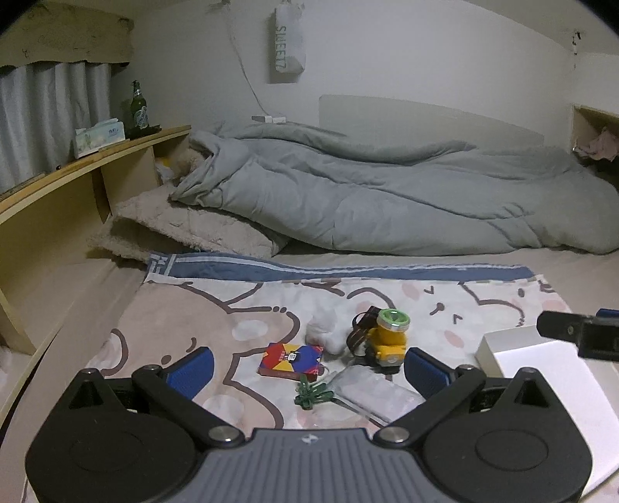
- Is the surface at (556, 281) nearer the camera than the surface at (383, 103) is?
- Yes
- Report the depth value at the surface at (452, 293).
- Somewhere near 548 millimetres.
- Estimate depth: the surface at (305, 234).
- That's 708 millimetres.
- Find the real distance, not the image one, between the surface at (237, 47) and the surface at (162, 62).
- Best guess: 353 millimetres.
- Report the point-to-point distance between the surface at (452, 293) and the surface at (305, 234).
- That's roughly 373 millimetres.
